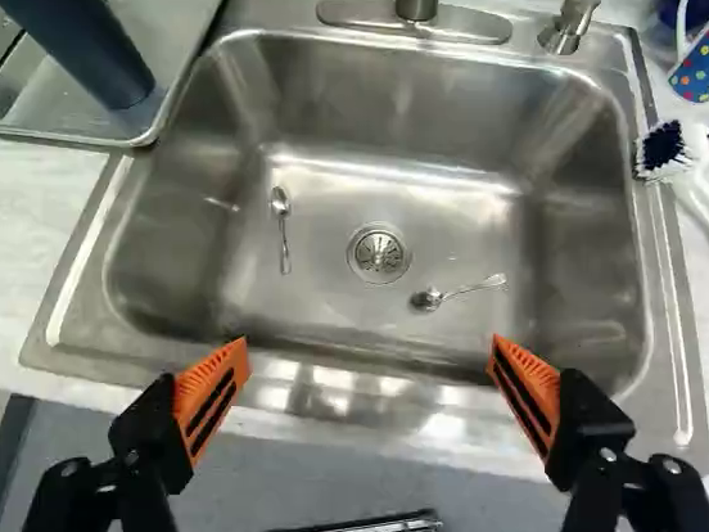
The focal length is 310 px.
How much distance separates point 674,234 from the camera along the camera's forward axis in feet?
1.008

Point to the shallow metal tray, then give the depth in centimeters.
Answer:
(40, 97), 38.6 centimeters

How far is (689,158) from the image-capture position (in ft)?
0.953

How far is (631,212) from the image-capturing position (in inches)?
12.71

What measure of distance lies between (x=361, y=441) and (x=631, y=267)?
0.318m

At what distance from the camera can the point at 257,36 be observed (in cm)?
42.2

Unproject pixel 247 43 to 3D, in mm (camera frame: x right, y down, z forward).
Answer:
(-144, -300, 426)

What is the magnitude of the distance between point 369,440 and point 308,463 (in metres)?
0.932

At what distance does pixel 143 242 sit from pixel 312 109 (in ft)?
1.054

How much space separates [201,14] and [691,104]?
0.654 metres

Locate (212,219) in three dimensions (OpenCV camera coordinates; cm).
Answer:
(-19.3, -6.3, 42.9)

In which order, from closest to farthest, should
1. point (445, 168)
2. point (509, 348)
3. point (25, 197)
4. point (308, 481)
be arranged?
point (509, 348)
point (25, 197)
point (445, 168)
point (308, 481)

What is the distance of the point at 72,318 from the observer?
0.989ft

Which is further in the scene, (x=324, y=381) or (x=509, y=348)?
(x=324, y=381)

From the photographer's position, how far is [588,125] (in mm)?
405

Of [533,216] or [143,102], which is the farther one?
[533,216]

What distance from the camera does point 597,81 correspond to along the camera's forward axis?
383mm

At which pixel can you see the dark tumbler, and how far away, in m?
(91, 44), 0.309 m

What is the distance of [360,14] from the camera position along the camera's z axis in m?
0.411
